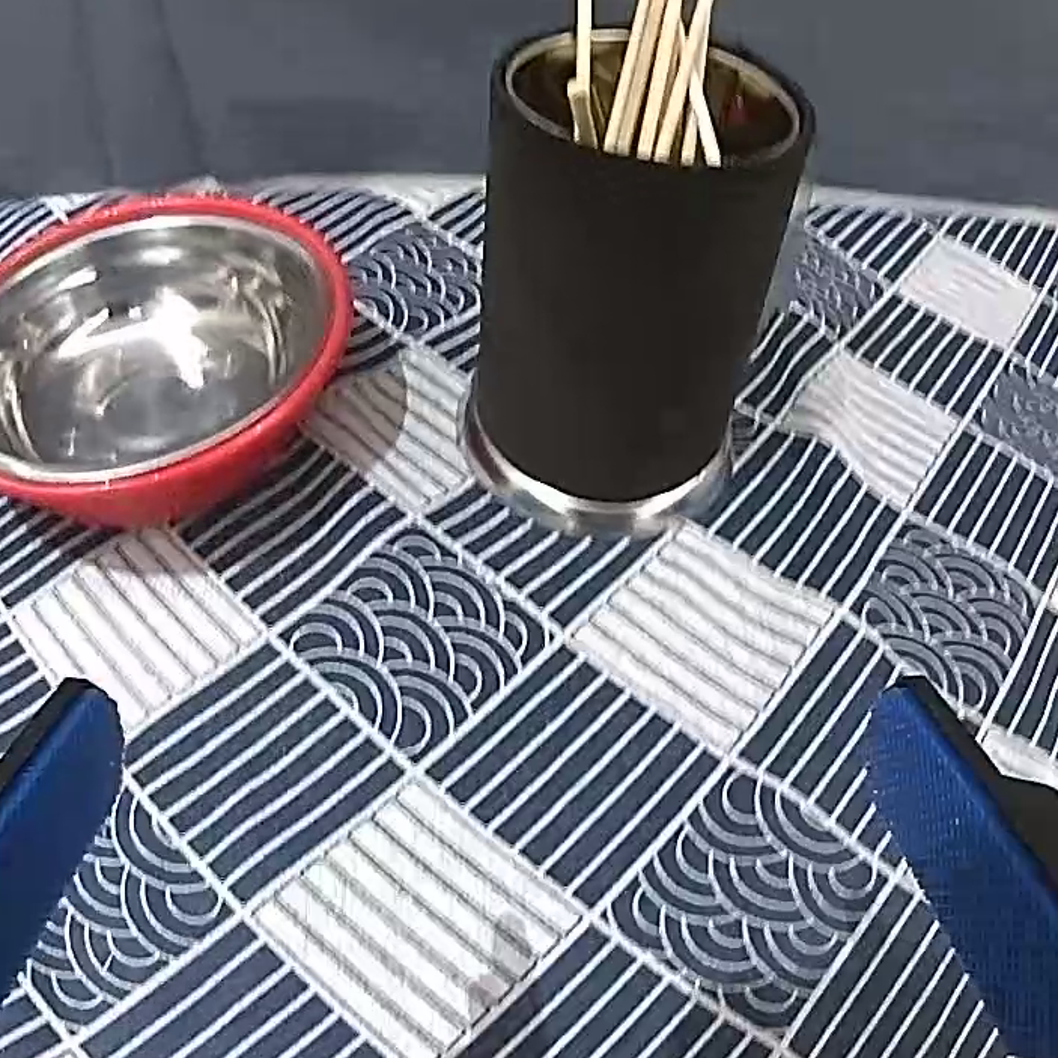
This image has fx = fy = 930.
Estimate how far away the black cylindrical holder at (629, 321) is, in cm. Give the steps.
True size ~ 9.9 cm
Edges: (483, 272), (765, 294)
Apparent size = sqrt((765 - 483)**2 + (294 - 272)**2) = 283 px
Distance from the camera = focal length * true size / apparent size = 930 * 9.9 / 283 = 32.5 cm
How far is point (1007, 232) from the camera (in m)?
0.526
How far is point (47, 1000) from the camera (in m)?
0.227
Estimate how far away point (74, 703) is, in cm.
9.8
